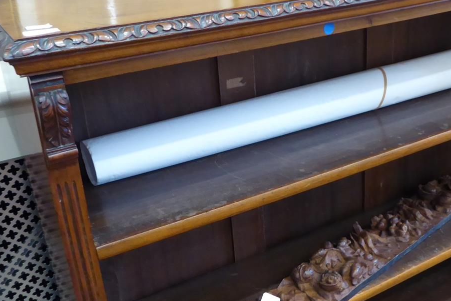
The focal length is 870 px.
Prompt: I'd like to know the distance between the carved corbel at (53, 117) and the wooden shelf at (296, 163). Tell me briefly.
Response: The distance is about 0.55 m.

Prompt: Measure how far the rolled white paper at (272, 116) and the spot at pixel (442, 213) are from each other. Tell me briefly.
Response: It's about 0.57 m.

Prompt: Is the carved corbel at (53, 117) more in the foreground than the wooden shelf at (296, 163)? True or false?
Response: True

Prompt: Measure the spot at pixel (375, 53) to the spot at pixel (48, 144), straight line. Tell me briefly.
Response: About 0.95 m, straight-line.

